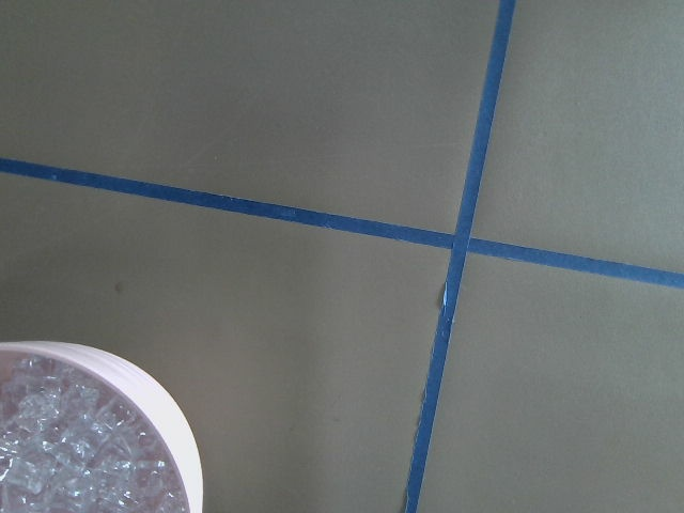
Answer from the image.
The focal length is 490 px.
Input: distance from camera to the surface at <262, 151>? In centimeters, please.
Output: Approximately 34.3 centimeters.
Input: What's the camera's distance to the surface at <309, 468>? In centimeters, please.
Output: It's 35.8 centimeters away.
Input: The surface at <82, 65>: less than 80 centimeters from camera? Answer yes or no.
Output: yes
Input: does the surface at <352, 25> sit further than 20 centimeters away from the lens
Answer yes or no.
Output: yes
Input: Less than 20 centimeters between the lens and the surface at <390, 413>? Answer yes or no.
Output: no
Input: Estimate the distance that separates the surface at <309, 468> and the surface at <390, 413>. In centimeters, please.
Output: It's about 7.2 centimeters.
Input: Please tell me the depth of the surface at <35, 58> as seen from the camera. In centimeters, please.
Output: Close to 34.5 centimeters.
